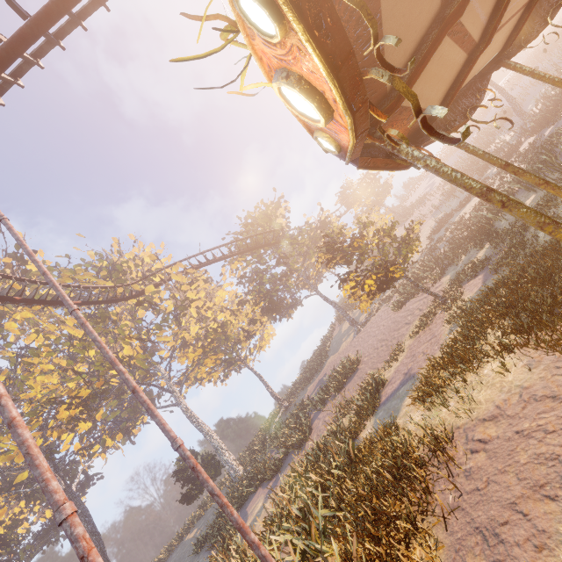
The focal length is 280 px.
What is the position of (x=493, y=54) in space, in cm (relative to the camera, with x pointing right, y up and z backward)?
(290, 309, -382)

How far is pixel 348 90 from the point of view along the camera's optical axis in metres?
1.39

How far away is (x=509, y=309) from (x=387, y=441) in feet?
15.8

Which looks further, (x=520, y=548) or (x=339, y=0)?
(x=520, y=548)

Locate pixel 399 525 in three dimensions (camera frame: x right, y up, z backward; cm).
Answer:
(207, -428, -492)

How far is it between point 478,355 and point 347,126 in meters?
8.03

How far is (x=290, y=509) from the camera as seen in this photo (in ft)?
28.4

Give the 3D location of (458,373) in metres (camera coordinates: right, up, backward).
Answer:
(4.41, -2.30, -6.97)

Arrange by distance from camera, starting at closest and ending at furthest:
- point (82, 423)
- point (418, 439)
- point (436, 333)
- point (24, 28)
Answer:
1. point (418, 439)
2. point (24, 28)
3. point (436, 333)
4. point (82, 423)

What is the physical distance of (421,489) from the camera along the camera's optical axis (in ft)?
17.4

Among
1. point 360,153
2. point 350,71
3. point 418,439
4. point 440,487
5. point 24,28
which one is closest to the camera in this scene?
point 350,71

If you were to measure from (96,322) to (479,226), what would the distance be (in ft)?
115

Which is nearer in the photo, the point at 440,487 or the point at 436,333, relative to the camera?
the point at 440,487

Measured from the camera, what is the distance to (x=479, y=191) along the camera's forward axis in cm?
208

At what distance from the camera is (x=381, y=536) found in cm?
504

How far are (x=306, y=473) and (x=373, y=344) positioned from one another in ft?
37.1

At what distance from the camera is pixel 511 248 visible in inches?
430

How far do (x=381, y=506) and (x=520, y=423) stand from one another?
299cm

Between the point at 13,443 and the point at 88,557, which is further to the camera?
the point at 13,443

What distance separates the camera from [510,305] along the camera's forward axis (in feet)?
25.7

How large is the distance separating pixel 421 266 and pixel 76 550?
25739 mm

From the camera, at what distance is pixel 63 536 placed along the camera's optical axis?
125 feet

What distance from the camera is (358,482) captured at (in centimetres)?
695
